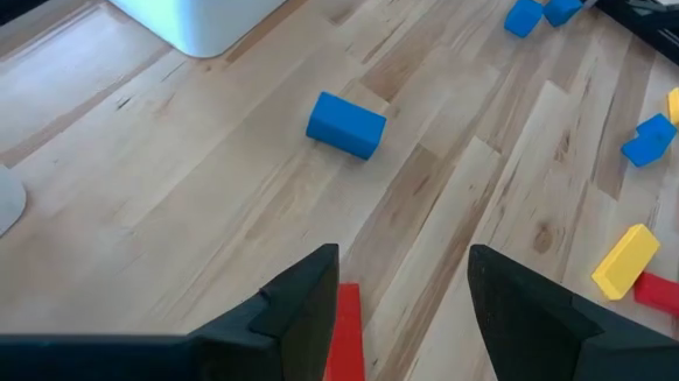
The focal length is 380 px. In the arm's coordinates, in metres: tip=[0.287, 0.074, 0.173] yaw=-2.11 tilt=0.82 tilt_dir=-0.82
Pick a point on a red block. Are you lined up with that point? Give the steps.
Red block: at (344, 341)
Where the gripper would land, going straight down: (316, 329)
Error right in the image ≈ 0.018 m
Error up in the image ≈ -0.009 m
Image right, in the arm's axes = (cos(yaw), sin(yaw)) = (cos(-2.11), sin(-2.11)) = (-0.513, -0.858)
Image up, in the arm's axes = (-sin(yaw), cos(yaw)) = (0.858, -0.513)
Move = error right * image right + error up * image up = 0.018 * (-0.513, -0.858) + (-0.009) * (0.858, -0.513) = (-0.017, -0.011) m
New position = tip + move = (0.287, 0.074) + (-0.017, -0.011) = (0.270, 0.063) m
Length of the move = sqrt((-0.017)^2 + (-0.011)^2) = 0.02025 m
Lined up (within 0.02 m)? 0.02025 >= 0.02, so no
